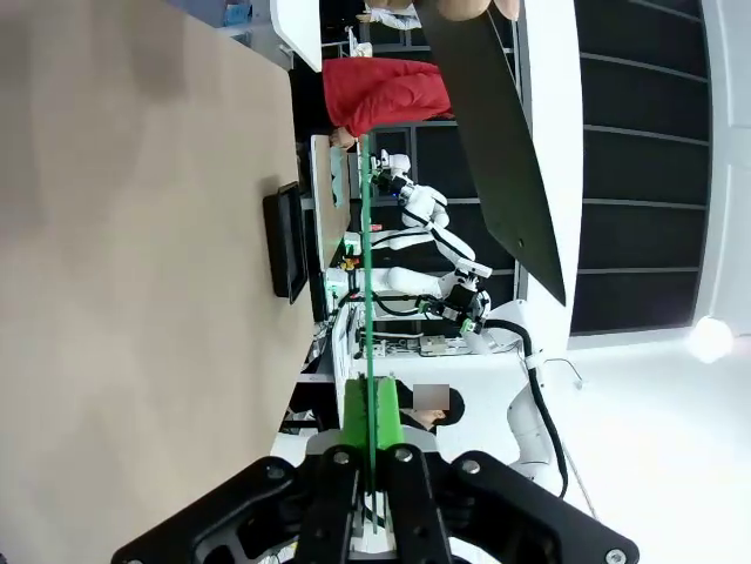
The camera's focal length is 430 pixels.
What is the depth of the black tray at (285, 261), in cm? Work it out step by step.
Actual size ≈ 18.3 cm
Edge pixels: (280, 190), (294, 300)
Apparent size = √((294 − 280)² + (300 − 190)²) = 111 px
Distance from the camera = focal length × actual size / apparent size = 430 × 18.3 / 111 = 70.9 cm
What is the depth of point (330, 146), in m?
2.030
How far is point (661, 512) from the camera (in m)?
2.474
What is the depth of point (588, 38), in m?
3.865
